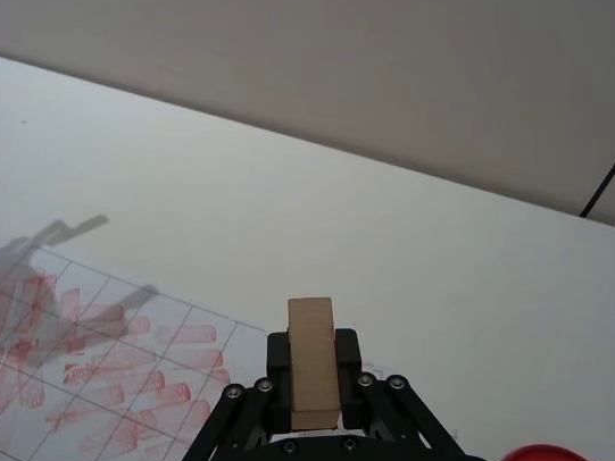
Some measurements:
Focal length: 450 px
- So how much further back is the spot at <412, 98> than the spot at <367, 333>, then?
(A) 8.5 centimeters
(B) 13.6 centimeters
- A
- So how much further back is the paper located at <52, 412> than the stamp located at <313, 361>, then?
(A) 14.0 centimeters
(B) 19.7 centimeters
(C) 10.0 centimeters
(D) 7.1 centimeters
- C
- So how much further back is the spot at <487, 153> than the spot at <244, 332>, then?
(A) 9.4 centimeters
(B) 40.2 centimeters
(C) 4.5 centimeters
(D) 19.4 centimeters
- A
- So how much further back is the spot at <398, 81> than the spot at <191, 367>, then?
(A) 4.6 centimeters
(B) 10.0 centimeters
(C) 1.0 centimeters
(D) 2.1 centimeters
- B
- what's the real distance the paper located at <52, 412> to the spot at <237, 359>
(A) 10.9 centimeters
(B) 5.1 centimeters
- A
